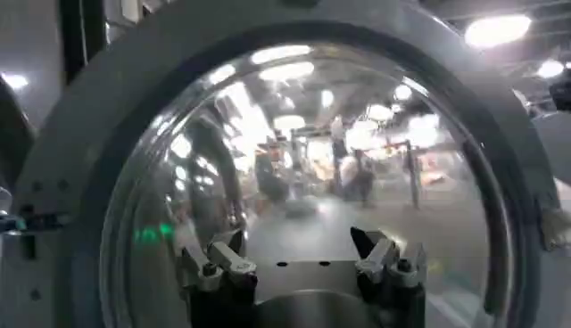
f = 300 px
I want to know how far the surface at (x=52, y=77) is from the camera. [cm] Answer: 30.6 centimeters.
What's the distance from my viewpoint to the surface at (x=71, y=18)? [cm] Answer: 33.8 centimeters.
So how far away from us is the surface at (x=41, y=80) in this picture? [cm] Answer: 29.4 centimeters.
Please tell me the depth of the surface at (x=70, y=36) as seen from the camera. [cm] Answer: 33.5 centimeters.
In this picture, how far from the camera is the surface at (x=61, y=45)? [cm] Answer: 32.1 centimeters.
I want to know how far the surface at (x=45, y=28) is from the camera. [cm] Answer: 30.5 centimeters.
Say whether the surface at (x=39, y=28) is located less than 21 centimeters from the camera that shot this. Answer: No.
